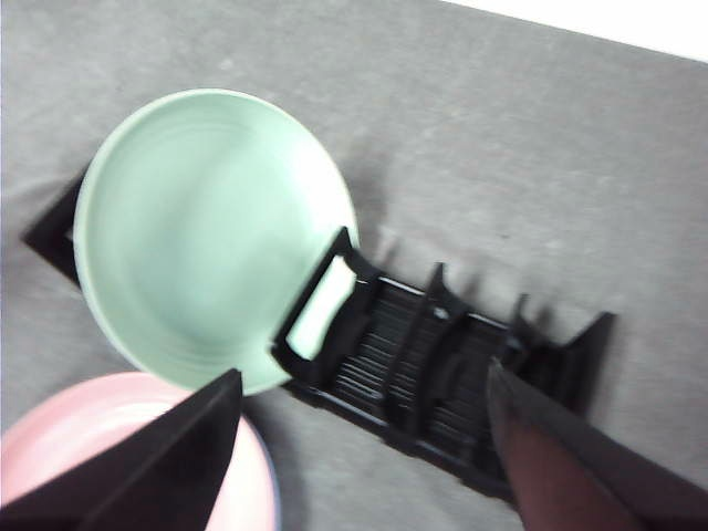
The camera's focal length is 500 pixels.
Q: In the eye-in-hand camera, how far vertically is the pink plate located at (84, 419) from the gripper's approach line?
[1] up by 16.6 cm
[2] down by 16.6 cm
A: [2] down by 16.6 cm
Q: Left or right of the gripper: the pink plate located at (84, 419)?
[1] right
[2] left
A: [2] left
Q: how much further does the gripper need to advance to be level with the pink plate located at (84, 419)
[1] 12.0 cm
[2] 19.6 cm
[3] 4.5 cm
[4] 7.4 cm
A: [2] 19.6 cm
